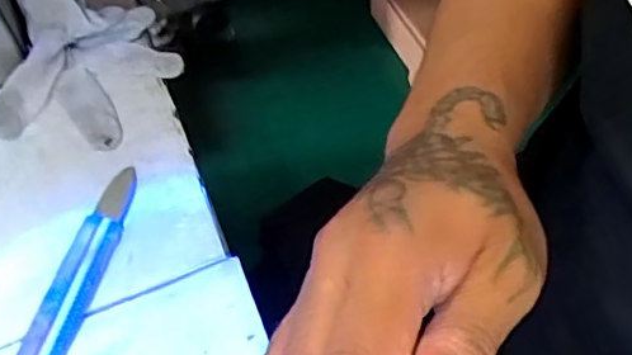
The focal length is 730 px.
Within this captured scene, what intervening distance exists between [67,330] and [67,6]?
24.5cm

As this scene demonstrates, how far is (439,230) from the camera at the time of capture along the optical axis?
0.814 feet

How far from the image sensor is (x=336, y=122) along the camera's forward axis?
1413 mm

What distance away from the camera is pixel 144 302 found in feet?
1.514

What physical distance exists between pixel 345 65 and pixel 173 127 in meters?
0.996

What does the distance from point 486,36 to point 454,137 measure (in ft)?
0.239

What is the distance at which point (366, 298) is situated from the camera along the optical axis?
0.233 m

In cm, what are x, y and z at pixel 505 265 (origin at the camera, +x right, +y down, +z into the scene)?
(6.6, 3.1, 25.3)

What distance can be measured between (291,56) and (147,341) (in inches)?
43.46

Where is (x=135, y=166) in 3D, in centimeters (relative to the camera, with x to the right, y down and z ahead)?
(-12.5, -0.8, 51.0)

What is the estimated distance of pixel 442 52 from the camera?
0.341 meters

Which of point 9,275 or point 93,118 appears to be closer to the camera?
point 9,275

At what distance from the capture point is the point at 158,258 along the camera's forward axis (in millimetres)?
475

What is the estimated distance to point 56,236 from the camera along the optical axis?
1.591ft

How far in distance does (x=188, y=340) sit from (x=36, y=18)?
27.8 centimetres

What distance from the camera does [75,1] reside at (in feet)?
1.810

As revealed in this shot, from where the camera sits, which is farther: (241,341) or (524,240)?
(241,341)

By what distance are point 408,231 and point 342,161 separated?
3.716ft

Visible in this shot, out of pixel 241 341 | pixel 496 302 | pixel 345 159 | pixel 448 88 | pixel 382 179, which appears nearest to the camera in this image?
pixel 496 302

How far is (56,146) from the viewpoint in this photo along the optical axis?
0.518 metres

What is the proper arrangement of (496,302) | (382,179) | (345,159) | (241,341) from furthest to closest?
1. (345,159)
2. (241,341)
3. (382,179)
4. (496,302)

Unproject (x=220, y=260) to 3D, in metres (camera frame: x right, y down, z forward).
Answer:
(-0.062, 0.053, 0.474)

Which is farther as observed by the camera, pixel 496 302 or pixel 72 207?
pixel 72 207
